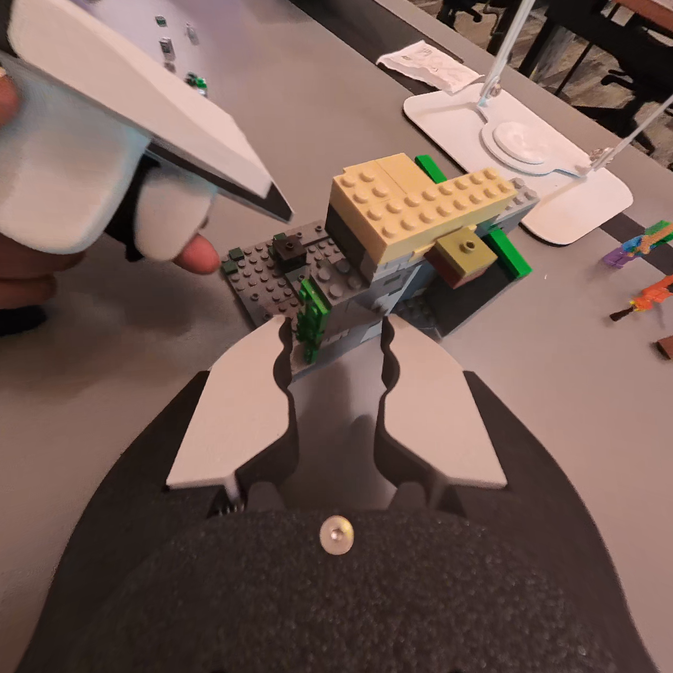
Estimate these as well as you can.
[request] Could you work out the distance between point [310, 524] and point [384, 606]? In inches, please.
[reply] 0.6 inches
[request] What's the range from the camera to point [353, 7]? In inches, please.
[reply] 15.5 inches
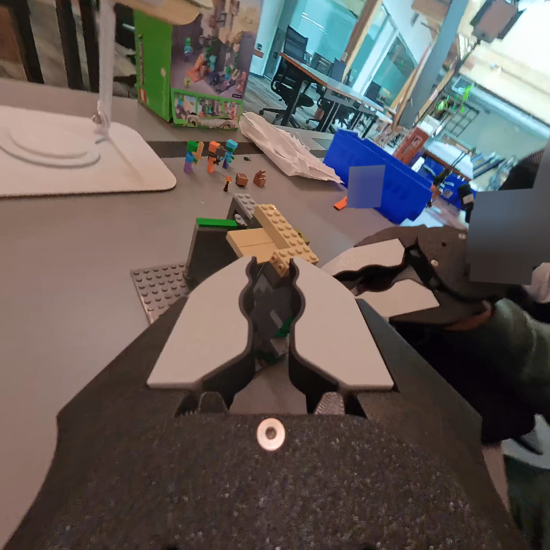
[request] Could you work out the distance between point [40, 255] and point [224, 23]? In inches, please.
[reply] 18.5 inches
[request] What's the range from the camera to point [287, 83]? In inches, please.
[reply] 122.5 inches
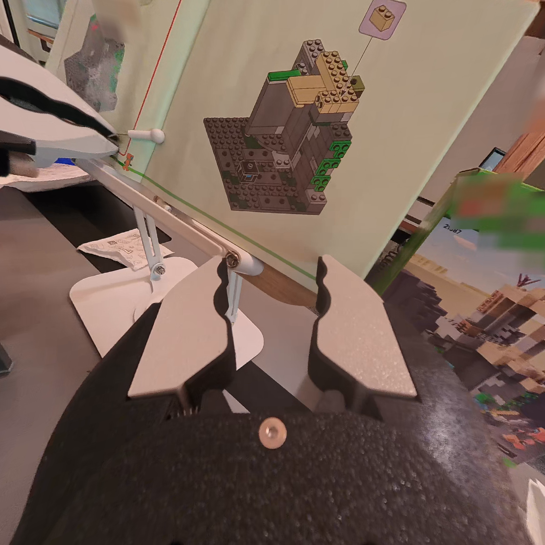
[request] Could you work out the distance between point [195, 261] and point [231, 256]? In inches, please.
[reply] 10.9 inches
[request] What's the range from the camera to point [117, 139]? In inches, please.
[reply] 7.6 inches
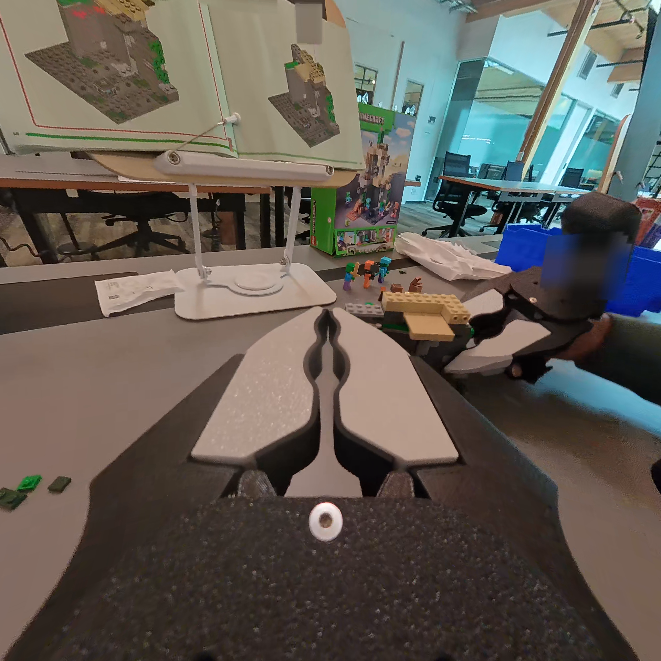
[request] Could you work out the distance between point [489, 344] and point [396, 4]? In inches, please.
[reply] 241.9 inches
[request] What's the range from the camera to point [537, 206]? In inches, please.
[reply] 145.1 inches
